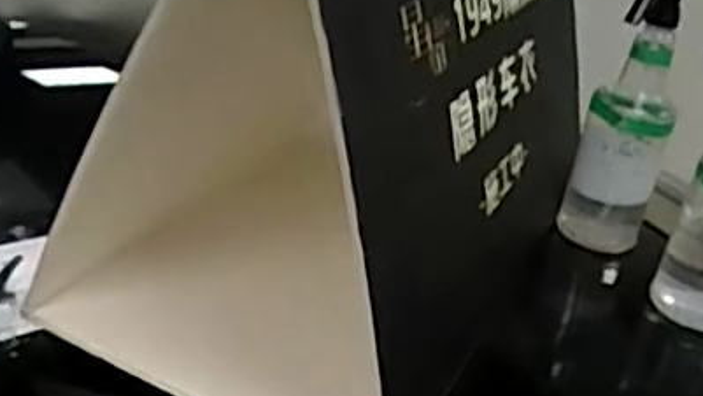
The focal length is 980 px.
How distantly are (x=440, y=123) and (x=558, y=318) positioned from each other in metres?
0.402

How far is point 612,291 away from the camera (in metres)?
1.051

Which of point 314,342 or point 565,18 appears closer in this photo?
point 314,342

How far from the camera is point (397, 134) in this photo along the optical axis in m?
0.719

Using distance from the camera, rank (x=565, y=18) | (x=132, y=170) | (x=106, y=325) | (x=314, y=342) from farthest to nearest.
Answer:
1. (x=565, y=18)
2. (x=132, y=170)
3. (x=314, y=342)
4. (x=106, y=325)

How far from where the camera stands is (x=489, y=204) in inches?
33.10

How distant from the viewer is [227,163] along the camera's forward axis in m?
1.028

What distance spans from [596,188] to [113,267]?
493mm

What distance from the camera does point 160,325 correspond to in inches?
31.62

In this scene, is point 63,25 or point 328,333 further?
point 63,25

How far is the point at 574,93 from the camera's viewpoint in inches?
44.26

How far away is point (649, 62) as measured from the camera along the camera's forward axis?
3.280 ft

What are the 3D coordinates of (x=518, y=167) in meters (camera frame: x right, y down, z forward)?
(0.155, -0.029, 0.911)

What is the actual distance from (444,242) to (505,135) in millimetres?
136

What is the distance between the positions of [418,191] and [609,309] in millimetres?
399

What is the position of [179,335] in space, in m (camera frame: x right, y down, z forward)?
(-0.139, 0.112, 0.807)

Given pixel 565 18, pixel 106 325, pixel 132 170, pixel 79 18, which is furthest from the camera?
pixel 79 18

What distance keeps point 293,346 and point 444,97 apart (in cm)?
27.8

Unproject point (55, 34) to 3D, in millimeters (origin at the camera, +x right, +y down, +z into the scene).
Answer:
(-543, -301, 1831)

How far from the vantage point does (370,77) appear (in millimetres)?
682

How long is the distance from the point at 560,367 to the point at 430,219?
1.188 ft

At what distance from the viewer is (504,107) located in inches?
35.28

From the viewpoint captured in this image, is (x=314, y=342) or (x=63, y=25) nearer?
(x=314, y=342)
